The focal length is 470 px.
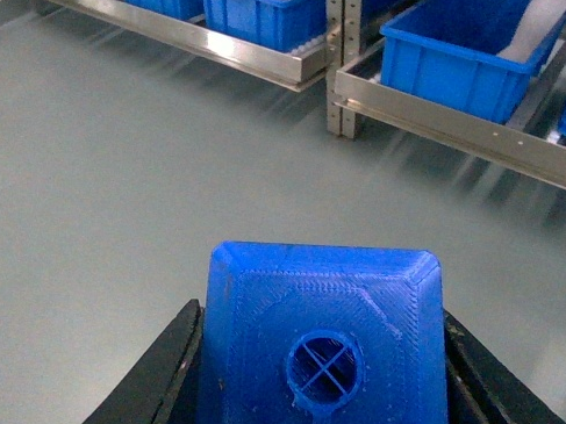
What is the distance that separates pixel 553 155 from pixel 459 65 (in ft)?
0.971

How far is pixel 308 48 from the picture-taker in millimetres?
1435

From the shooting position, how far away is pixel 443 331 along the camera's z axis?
8.2 cm

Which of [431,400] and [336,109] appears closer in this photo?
[431,400]

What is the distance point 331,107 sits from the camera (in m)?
1.601

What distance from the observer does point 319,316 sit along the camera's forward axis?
0.080 meters

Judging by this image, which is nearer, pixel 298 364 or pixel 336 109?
pixel 298 364

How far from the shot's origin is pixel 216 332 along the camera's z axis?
8.3 cm

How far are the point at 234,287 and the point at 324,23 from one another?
156.7 cm

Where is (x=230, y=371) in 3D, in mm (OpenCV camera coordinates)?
(-9, 27, 80)

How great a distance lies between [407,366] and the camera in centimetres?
7.7

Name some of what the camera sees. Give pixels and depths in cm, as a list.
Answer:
- bright-blue plastic block [320, 363]: 7.9 cm

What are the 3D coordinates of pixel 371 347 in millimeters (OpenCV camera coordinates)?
(15, 23, 79)

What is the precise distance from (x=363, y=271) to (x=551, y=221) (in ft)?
4.942

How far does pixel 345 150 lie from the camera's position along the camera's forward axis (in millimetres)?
1653

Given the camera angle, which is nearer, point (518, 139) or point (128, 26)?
point (518, 139)

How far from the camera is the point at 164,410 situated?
69 mm
